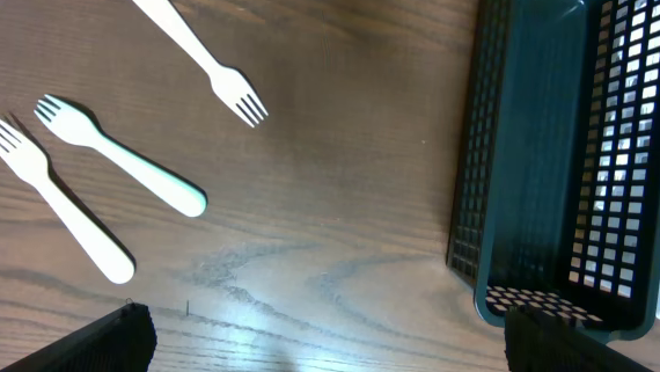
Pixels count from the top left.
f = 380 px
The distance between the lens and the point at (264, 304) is 31.6cm.
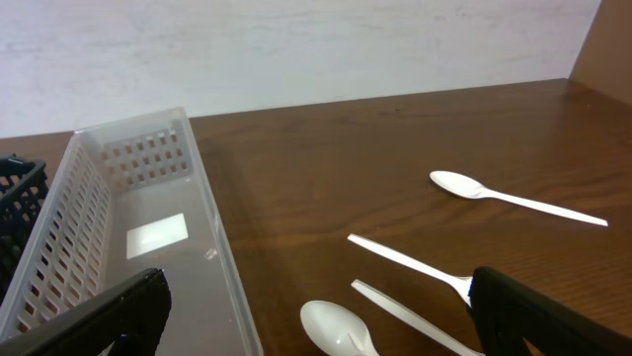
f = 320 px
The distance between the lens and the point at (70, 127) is 57.1cm.
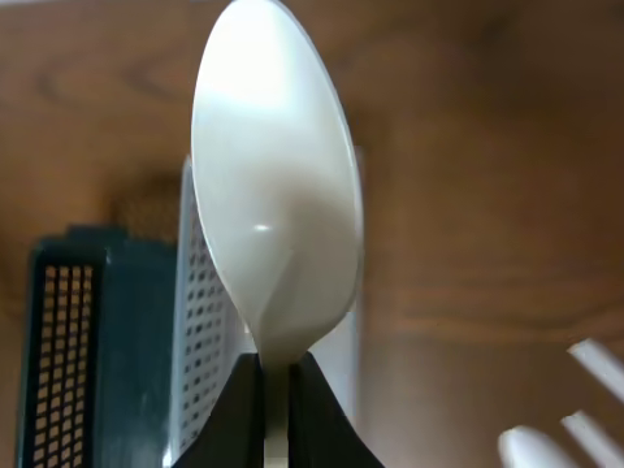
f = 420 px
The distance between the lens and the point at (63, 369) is 33.0cm.
